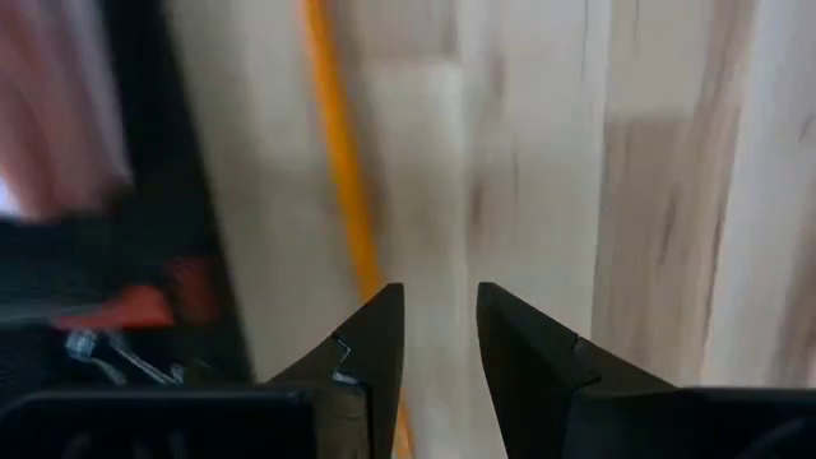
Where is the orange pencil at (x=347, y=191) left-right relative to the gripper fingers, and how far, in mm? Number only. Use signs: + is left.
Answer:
+30
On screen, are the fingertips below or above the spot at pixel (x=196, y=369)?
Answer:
above
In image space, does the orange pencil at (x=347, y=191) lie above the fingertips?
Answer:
yes
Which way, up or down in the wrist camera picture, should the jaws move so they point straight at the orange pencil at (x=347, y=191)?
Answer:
up
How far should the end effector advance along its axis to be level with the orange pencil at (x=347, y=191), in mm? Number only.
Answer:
29
